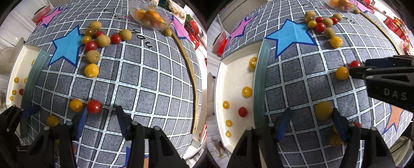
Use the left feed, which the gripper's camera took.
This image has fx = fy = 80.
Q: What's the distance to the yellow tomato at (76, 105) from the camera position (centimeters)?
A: 12.1cm.
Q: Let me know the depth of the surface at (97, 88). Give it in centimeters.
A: 13.6cm.
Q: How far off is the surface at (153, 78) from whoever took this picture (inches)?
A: 4.9in.
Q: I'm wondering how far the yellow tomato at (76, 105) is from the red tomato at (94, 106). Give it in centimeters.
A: 3.1cm.
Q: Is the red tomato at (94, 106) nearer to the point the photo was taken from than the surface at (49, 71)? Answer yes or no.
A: Yes.
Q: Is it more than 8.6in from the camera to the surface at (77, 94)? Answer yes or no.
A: No.
